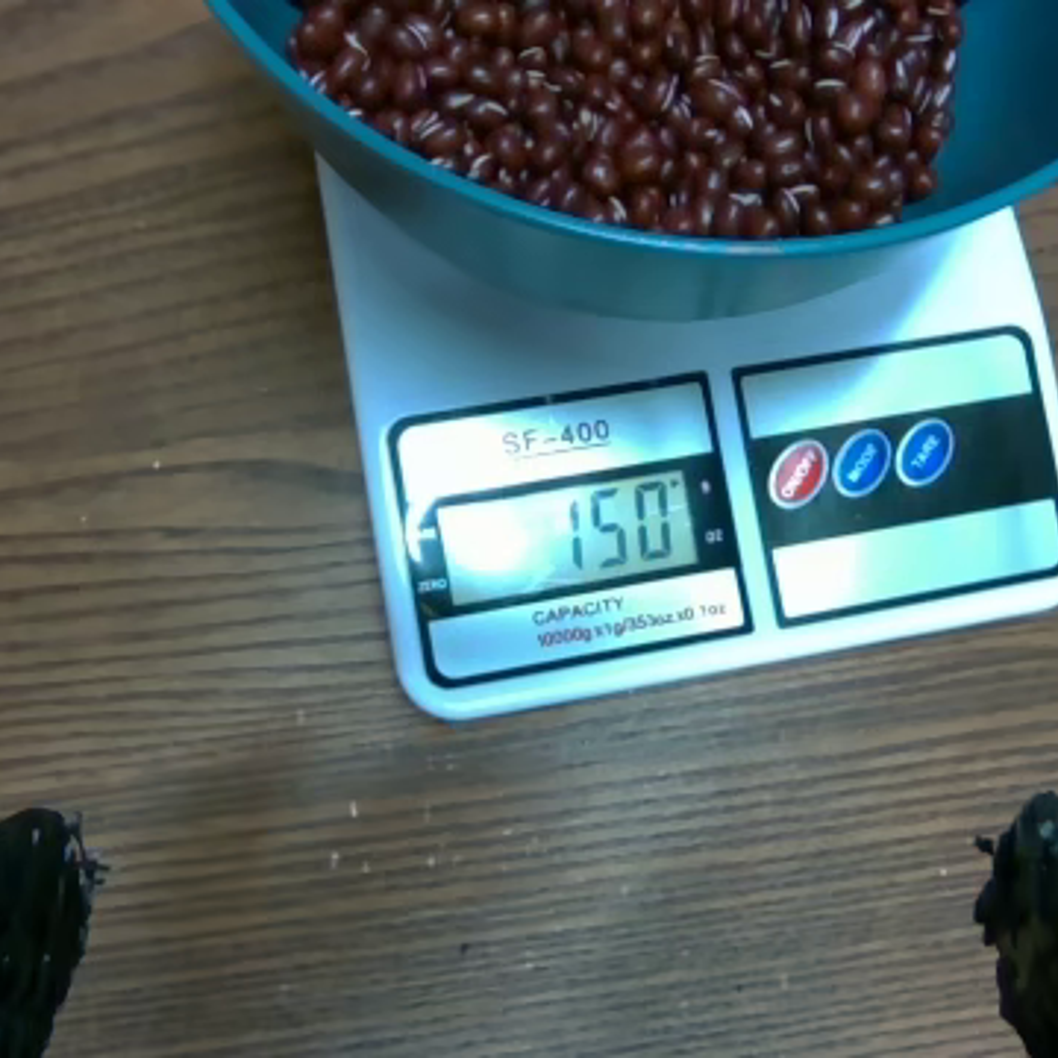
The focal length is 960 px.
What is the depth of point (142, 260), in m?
0.221
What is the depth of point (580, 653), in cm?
19.6
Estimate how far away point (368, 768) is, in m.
0.204
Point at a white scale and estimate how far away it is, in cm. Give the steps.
Location: (689, 501)
Edge pixels: (363, 448), (1044, 334)
Size in the image = sqrt((1044 - 363)^2 + (448 - 334)^2) = 690 px
True size: about 15.0 cm
Depth = focal length * true size / size in the image = 960 * 15.0 / 690 = 20.9 cm
